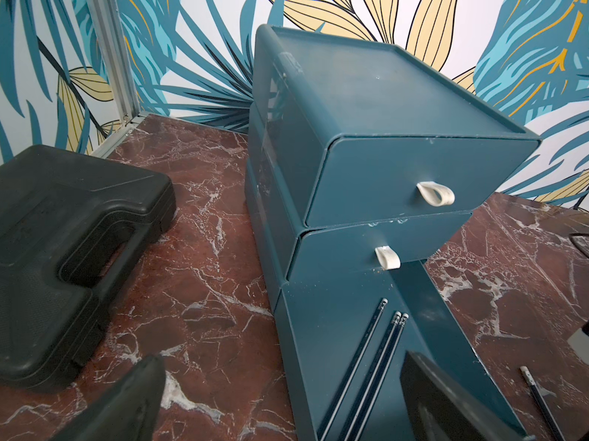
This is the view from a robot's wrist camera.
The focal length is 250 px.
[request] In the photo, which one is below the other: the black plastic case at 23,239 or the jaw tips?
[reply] The jaw tips.
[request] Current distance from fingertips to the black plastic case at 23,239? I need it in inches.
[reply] 11.3 inches.
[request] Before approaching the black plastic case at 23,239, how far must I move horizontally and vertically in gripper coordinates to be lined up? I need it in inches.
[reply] 9.7 inches to the left, 1.3 inches down.
